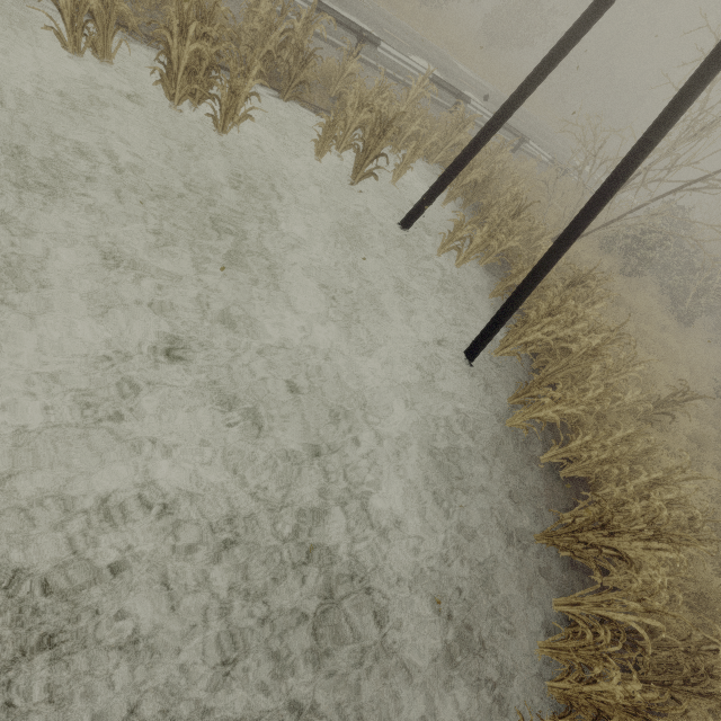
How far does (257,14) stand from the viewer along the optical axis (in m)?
6.99

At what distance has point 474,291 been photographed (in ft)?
30.9

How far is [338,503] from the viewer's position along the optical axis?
188 inches

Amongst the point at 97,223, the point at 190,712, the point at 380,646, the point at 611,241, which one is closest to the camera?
the point at 190,712

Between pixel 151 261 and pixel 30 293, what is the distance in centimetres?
143

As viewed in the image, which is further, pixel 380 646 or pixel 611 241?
pixel 611 241

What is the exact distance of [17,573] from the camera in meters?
3.06

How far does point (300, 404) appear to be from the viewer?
523 cm

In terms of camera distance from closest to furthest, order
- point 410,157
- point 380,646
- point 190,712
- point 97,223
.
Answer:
point 190,712
point 380,646
point 97,223
point 410,157

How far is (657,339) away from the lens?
48.6 ft

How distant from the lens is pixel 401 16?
1934cm

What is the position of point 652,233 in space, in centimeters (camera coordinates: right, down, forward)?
(1296, -562, 1598)

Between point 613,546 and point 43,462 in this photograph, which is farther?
point 613,546

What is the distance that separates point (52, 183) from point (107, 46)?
3.19 metres

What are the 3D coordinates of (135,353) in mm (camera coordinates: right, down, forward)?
(-2769, -90, 4441)

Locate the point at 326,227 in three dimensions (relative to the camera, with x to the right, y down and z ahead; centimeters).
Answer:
(-72, -282, 761)

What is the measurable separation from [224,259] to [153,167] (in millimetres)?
2050

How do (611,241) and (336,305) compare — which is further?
(611,241)

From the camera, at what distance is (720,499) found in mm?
10156

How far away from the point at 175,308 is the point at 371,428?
3332 millimetres

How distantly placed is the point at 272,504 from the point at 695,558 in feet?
29.1

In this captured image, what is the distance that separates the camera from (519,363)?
28.8 feet

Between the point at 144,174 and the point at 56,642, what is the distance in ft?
20.3
